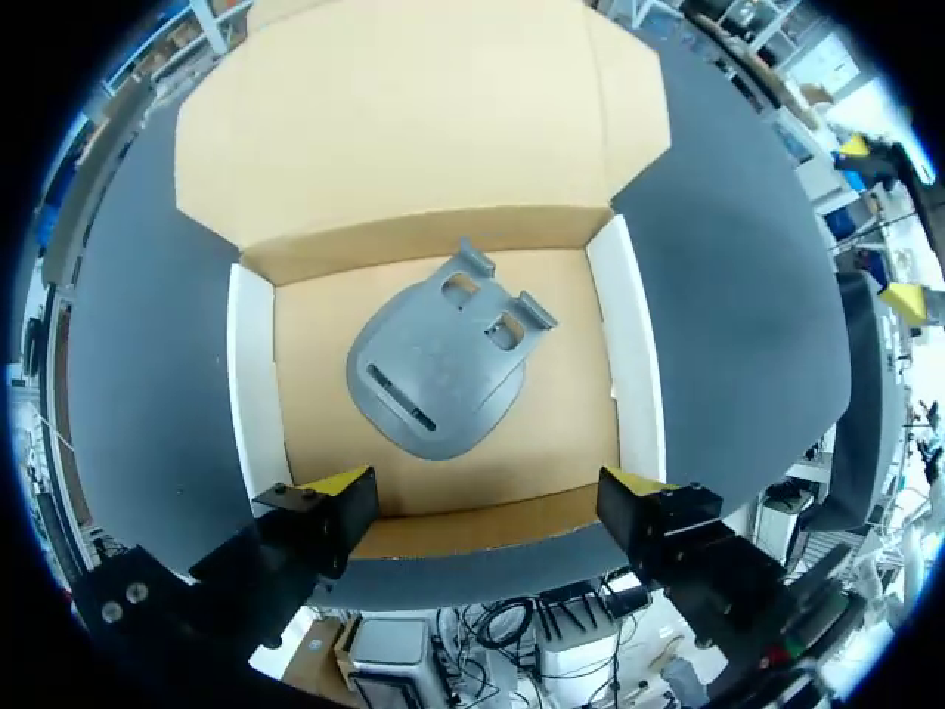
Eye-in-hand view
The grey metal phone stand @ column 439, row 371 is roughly nine centimetres across.
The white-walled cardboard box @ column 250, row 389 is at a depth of thirteen centimetres.
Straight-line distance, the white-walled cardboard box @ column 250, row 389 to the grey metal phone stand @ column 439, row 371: ten centimetres.
